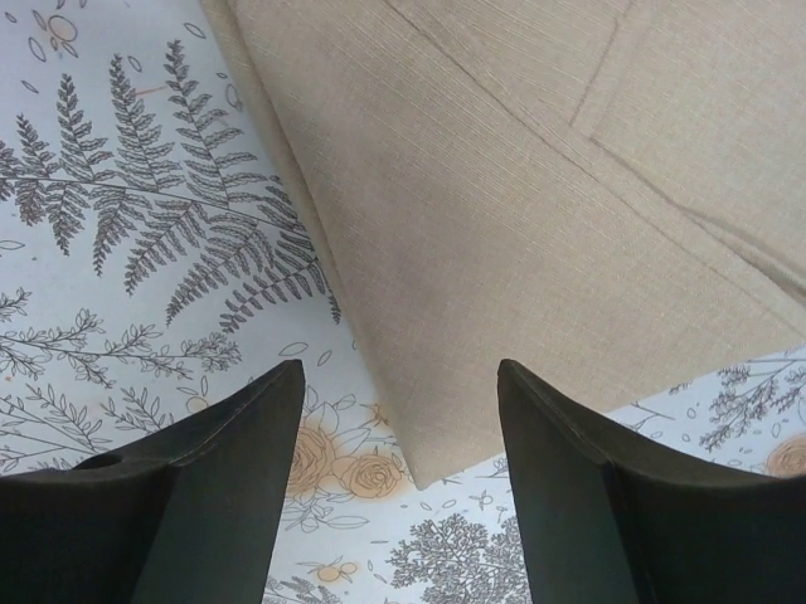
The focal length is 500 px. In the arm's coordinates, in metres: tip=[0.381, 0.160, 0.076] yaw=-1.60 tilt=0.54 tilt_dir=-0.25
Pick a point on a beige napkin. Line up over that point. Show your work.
Beige napkin: pixel (510, 189)
Going straight down, the gripper lands at: (381, 305)
Error right in the image: about 0.053 m
Error up in the image: about 0.047 m
Image right, in the arm's axes = (cos(yaw), sin(yaw)) = (cos(-1.60), sin(-1.60)) = (-0.029, -1.000)
Image up, in the arm's axes = (-sin(yaw), cos(yaw)) = (1.000, -0.029)
Move = error right * image right + error up * image up = 0.053 * (-0.029, -1.000) + 0.047 * (1.000, -0.029) = (0.045, -0.054) m
Goal = tip + move = (0.381, 0.160) + (0.045, -0.054) = (0.426, 0.106) m
Length of the move = sqrt(0.045^2 + (-0.054)^2) = 0.070 m
Lined up before moving (within 0.02 m)? 0.070 >= 0.02, so no
